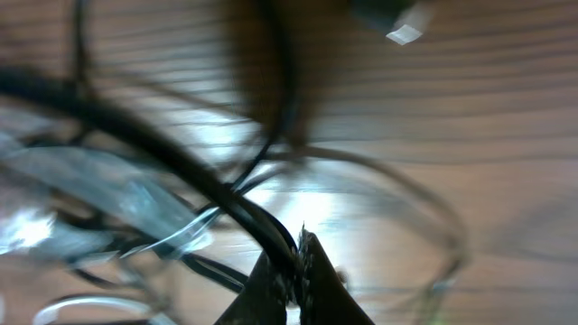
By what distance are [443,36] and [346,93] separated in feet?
0.111

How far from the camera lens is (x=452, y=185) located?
0.119 m

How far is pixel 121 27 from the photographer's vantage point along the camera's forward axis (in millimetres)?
88

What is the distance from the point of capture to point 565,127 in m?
0.106

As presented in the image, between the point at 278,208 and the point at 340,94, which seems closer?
the point at 340,94

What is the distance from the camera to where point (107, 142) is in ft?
0.354

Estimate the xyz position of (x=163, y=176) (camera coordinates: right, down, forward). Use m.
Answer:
(-0.049, 0.006, 0.117)

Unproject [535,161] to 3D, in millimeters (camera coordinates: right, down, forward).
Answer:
(97, 0, 113)

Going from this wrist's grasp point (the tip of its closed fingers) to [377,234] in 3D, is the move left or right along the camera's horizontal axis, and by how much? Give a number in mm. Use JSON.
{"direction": "right", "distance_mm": 42}

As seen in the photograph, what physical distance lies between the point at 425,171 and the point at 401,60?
0.151ft

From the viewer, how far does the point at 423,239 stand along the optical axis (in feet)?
0.442

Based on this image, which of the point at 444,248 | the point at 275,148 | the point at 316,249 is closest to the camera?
the point at 316,249

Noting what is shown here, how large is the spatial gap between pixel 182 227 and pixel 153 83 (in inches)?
2.59

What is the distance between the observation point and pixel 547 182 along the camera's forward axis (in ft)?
0.389

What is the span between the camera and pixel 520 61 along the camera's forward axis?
0.094 meters

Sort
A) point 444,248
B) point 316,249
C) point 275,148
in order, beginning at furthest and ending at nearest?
point 444,248
point 275,148
point 316,249

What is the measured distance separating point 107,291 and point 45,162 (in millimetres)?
83

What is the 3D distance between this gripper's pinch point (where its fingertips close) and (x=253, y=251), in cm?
4.6

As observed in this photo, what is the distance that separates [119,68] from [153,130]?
0.023m

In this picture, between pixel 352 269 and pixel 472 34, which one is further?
pixel 352 269

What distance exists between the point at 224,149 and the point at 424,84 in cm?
7.3

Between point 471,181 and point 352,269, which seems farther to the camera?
point 352,269

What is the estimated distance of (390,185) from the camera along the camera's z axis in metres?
0.119

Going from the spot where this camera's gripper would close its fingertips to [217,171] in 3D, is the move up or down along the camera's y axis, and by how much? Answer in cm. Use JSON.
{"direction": "up", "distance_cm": 3.1}

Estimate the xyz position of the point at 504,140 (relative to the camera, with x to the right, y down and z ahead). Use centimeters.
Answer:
(8.2, -0.8, 10.9)

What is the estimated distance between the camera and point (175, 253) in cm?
14.0

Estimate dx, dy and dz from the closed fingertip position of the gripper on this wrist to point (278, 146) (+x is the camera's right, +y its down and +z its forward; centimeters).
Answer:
(-0.3, -4.0, 1.5)
